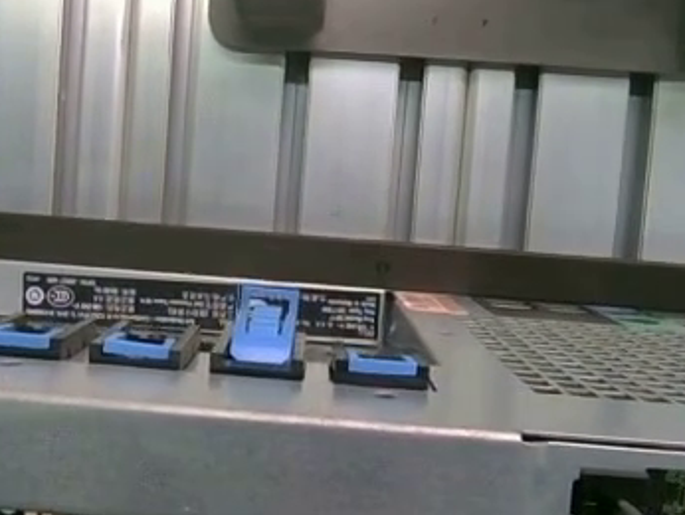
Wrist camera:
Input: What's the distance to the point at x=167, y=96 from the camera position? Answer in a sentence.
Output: By my estimate, the point at x=167, y=96 is 27.1 centimeters from the camera.
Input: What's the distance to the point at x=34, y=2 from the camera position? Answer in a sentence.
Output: By my estimate, the point at x=34, y=2 is 26.6 centimeters from the camera.
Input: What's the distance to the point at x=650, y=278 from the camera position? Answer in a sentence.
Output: By my estimate, the point at x=650, y=278 is 26.2 centimeters from the camera.
